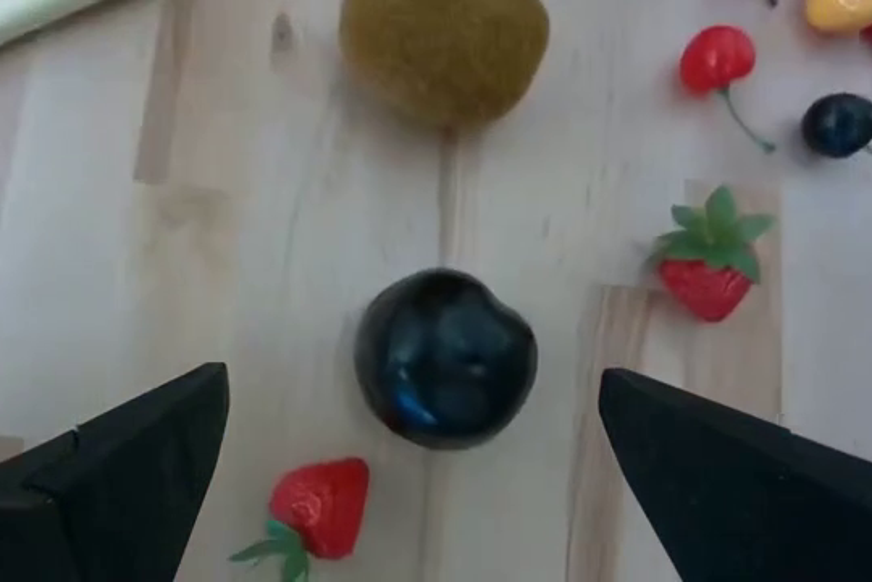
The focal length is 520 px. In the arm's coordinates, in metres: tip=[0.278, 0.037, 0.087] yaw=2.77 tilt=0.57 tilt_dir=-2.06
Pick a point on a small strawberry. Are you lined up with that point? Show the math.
Small strawberry: at (318, 505)
Going straight down, the gripper lands at: (395, 393)
Offset right in the picture ≈ -0.021 m
Offset up in the picture ≈ -0.034 m
Picture right, in the arm's axes = (cos(yaw), sin(yaw)) = (cos(2.77), sin(2.77)) = (-0.932, 0.363)
Picture up, in the arm's axes = (-sin(yaw), cos(yaw)) = (-0.363, -0.932)
Move = offset right × picture right + offset up × picture up = -0.021 × (-0.932, 0.363) + (-0.034) × (-0.363, -0.932) = (0.032, 0.024) m
Target = tip + move = (0.278, 0.037) + (0.032, 0.024) = (0.310, 0.061) m
Distance to move = √(0.032² + 0.024²) = 0.040 m
Lined up (within 0.02 m)? 0.040 ≥ 0.02, so no
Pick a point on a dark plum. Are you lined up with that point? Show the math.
Dark plum: at (446, 356)
Going straight down, the gripper lands at: (395, 393)
Offset right in the picture ≈ 0.014 m
Offset up in the picture ≈ 0.010 m
Picture right, in the arm's axes = (cos(yaw), sin(yaw)) = (cos(2.77), sin(2.77)) = (-0.932, 0.363)
Picture up, in the arm's axes = (-sin(yaw), cos(yaw)) = (-0.363, -0.932)
Move = offset right × picture right + offset up × picture up = 0.014 × (-0.932, 0.363) + 0.010 × (-0.363, -0.932) = (-0.017, -0.004) m
Target = tip + move = (0.278, 0.037) + (-0.017, -0.004) = (0.261, 0.033) m
Distance to move = √((-0.017)² + (-0.004)²) = 0.017 m
Lined up (within 0.02 m)? 0.017 < 0.02, so yes
